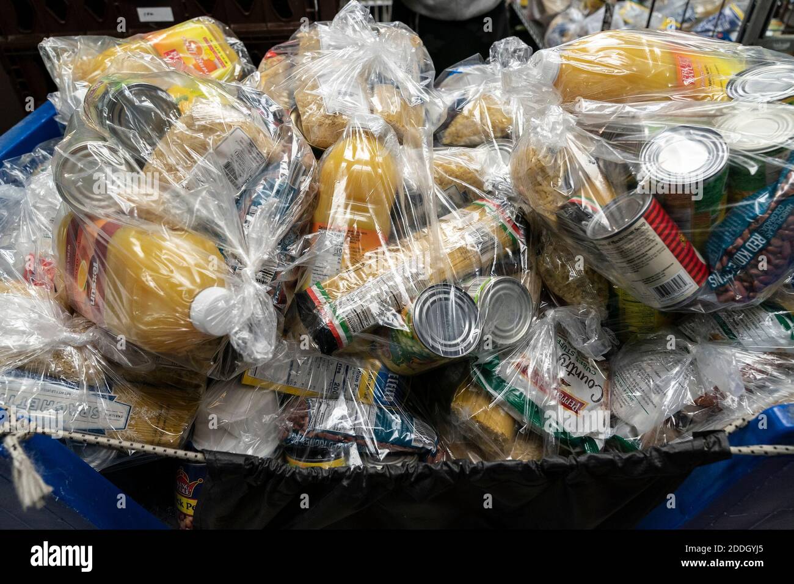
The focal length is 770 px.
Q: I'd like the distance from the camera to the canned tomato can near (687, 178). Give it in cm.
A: 64.3 centimetres
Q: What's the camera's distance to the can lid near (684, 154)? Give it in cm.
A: 65.9 centimetres
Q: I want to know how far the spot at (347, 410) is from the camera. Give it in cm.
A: 72.5 centimetres
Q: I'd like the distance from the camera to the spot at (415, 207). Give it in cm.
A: 76.7 centimetres
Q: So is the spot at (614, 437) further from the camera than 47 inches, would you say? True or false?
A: False
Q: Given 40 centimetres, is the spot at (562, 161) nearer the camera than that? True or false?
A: False
